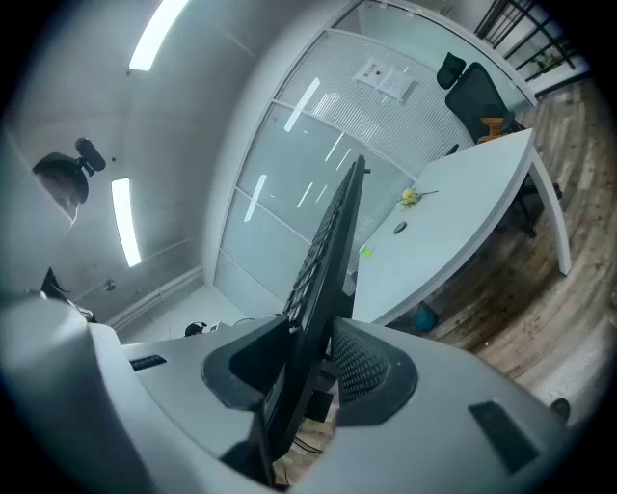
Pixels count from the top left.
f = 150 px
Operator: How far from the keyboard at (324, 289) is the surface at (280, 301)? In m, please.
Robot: ~2.16 metres
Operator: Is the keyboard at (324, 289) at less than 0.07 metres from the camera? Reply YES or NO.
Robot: NO
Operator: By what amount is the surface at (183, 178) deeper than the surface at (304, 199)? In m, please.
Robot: ~0.35 metres
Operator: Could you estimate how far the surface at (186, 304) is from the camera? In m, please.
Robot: ~2.14 metres
